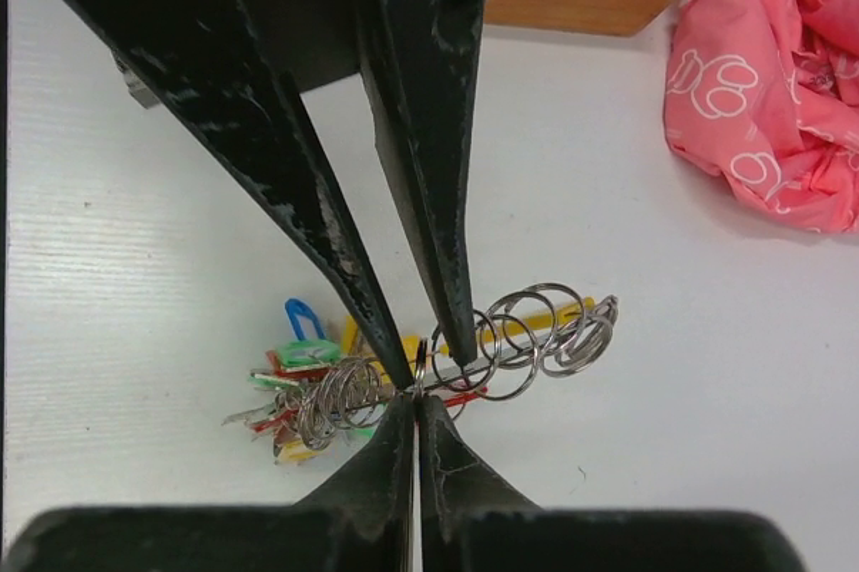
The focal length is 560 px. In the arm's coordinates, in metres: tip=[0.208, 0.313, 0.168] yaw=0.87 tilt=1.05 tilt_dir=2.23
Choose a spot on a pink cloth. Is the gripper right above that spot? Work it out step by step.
Pink cloth: pixel (772, 107)
Spot straight below the gripper: (318, 409)
Offset right in the image ≈ 0.294 m
Offset up in the image ≈ 0.204 m
Image right, in the arm's axes = (cos(yaw), sin(yaw)) = (cos(0.87), sin(0.87)) = (0.645, 0.764)
Image up, in the arm's axes = (-sin(yaw), cos(yaw)) = (-0.764, 0.645)
Move = offset right · image right + offset up · image up = 0.294 · (0.645, 0.764) + 0.204 · (-0.764, 0.645) = (0.034, 0.356) m
New position = tip + move = (0.208, 0.313) + (0.034, 0.356) = (0.242, 0.669) m
Distance to move = √(0.034² + 0.356²) = 0.358 m
Lined up (within 0.02 m)? 0.358 ≥ 0.02, so no
